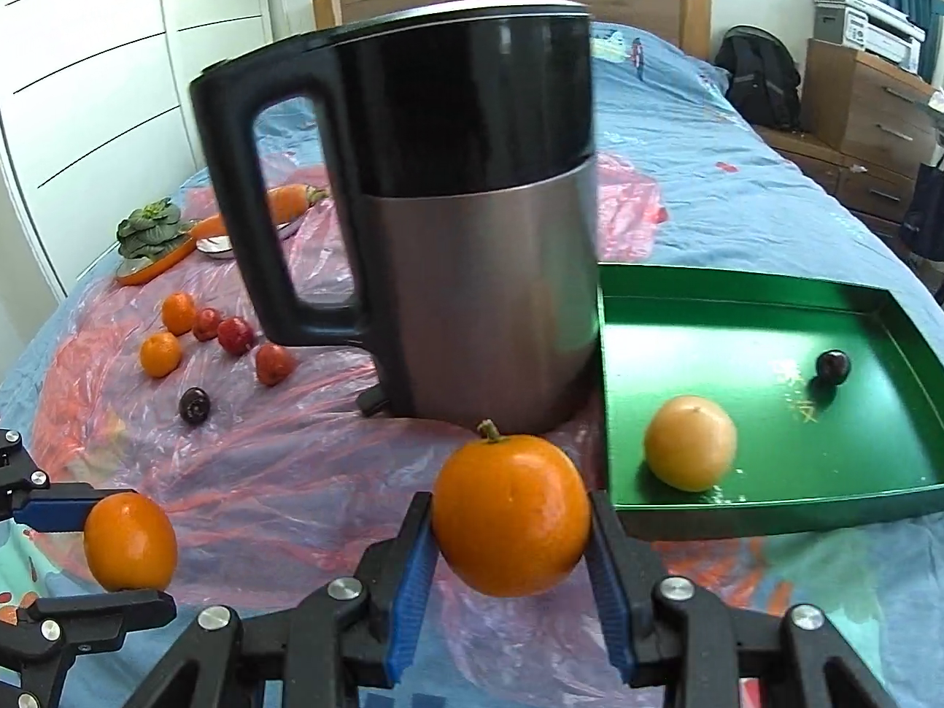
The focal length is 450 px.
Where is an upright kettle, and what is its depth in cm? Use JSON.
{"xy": [479, 226], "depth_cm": 17.8}
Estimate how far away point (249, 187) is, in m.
0.150
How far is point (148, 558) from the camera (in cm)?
10.1
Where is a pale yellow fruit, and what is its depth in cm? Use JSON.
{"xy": [691, 441], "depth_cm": 21.3}
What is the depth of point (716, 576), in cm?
19.3
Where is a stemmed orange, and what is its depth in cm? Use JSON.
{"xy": [512, 514], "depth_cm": 9.5}
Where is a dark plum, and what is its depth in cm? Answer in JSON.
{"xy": [833, 366], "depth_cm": 25.9}
